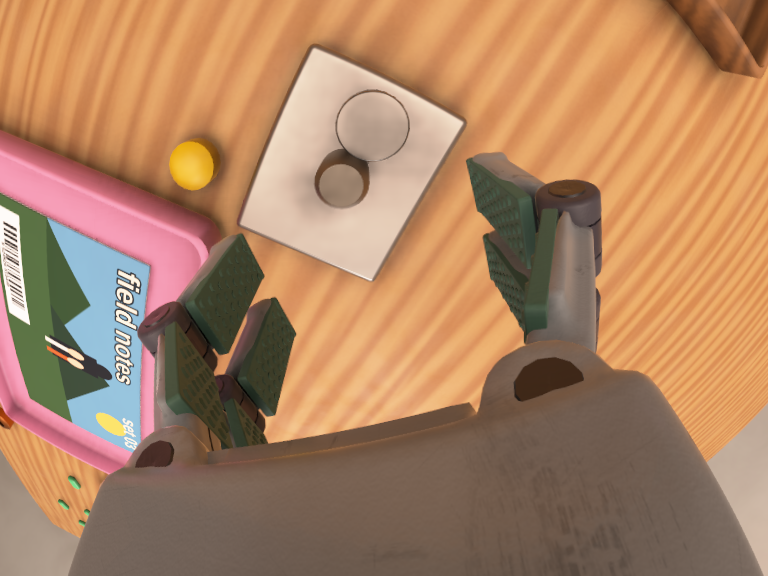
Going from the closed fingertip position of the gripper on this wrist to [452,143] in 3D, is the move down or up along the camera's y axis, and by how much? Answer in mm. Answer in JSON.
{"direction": "up", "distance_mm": 67}

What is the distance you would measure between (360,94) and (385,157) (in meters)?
0.032

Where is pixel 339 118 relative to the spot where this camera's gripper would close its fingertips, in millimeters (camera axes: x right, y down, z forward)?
(-16, -70, 27)

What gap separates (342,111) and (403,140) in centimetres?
3.1

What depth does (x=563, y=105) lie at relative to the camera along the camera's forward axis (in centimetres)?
17.9

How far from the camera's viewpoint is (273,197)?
0.624ft

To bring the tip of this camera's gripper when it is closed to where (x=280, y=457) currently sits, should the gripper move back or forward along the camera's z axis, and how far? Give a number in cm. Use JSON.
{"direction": "back", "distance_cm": 8.9}

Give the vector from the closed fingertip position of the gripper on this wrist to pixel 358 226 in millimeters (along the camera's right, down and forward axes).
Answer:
(-10, -27, 73)

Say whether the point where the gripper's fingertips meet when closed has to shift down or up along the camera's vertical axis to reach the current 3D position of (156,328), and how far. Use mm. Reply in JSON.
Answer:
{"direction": "down", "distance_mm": 17}

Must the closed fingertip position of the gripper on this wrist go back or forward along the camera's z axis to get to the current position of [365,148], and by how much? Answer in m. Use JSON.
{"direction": "forward", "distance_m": 0.035}

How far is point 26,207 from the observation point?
18.1 cm

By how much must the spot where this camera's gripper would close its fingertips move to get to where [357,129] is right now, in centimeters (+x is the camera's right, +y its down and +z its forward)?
(-0.8, -6.5, 3.0)

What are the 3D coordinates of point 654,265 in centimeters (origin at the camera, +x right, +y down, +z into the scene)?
(21.3, -1.8, 23.9)

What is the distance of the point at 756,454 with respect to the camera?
0.910 metres

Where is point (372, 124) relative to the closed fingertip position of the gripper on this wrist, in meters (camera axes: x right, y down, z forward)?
(-0.001, -0.067, 0.029)

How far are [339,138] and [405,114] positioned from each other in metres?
0.032

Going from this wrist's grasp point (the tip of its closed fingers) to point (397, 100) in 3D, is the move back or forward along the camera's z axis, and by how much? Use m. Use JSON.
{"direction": "forward", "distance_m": 0.024}

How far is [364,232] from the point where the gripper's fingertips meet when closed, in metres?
0.079

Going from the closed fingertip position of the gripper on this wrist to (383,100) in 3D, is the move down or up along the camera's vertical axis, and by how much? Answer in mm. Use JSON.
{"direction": "up", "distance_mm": 77}

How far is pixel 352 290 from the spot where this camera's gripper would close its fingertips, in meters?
0.113
